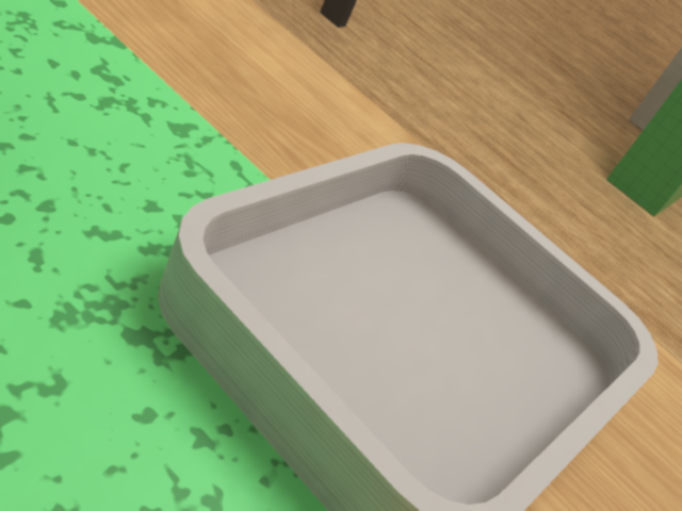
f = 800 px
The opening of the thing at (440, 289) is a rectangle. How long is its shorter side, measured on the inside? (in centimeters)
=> 14.3
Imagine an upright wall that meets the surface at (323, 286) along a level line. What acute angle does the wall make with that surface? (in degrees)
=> 90
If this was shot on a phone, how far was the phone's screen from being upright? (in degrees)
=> 37
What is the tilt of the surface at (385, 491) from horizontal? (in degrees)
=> 90
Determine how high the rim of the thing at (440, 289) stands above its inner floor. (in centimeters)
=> 2.4
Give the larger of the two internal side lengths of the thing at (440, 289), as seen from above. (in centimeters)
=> 16.1
